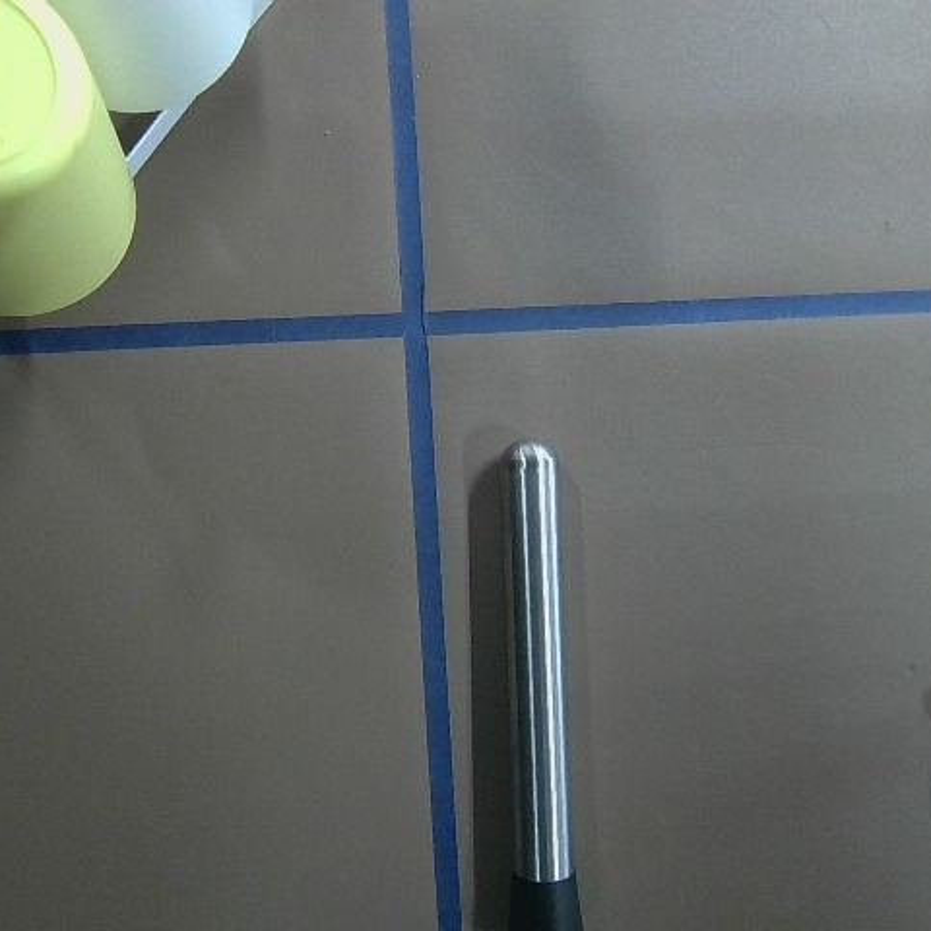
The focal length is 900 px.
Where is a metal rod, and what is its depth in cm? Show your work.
Position in the image: (534, 573)
Edge pixels: (531, 442), (545, 880)
Size in pixels = √((545 - 531)² + (880 - 442)²) = 438 px
Actual size ≈ 17.3 cm
Depth = focal length · actual size / size in pixels = 900 · 17.3 / 438 = 35.5 cm
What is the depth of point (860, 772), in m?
0.385
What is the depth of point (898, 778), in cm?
38.6
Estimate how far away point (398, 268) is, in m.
0.366
